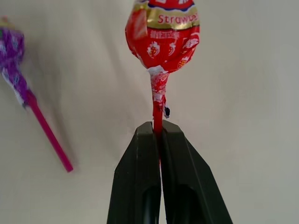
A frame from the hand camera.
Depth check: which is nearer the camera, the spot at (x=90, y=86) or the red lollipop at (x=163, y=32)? the red lollipop at (x=163, y=32)
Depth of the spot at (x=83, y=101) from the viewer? 14.1 cm
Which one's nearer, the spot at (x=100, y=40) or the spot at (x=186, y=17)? the spot at (x=186, y=17)
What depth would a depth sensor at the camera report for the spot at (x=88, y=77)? 14.0 cm
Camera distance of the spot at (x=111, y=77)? 14.1 cm
